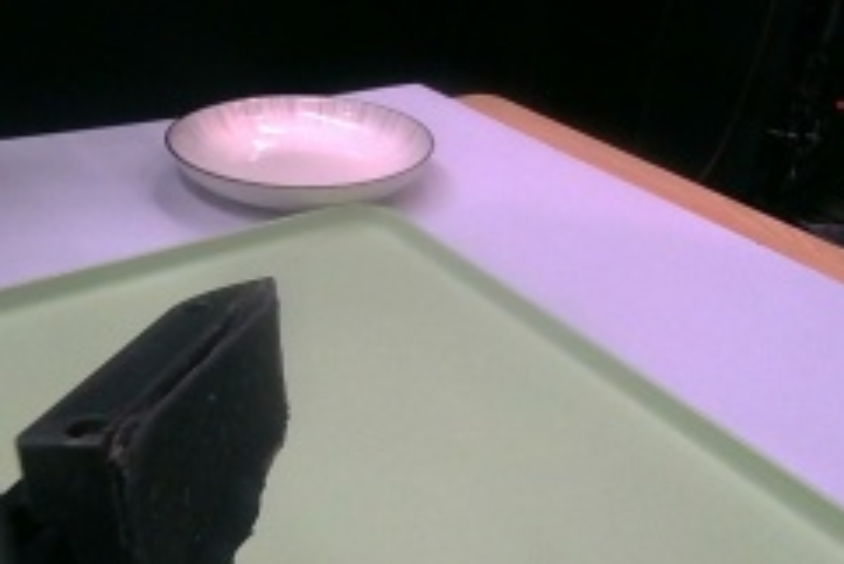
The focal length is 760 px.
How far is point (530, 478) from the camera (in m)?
0.32
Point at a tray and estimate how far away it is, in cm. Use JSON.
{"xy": [471, 460], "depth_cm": 32.0}
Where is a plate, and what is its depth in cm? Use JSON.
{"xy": [299, 141], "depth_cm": 59.3}
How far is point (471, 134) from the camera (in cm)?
65.7
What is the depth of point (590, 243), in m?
0.51
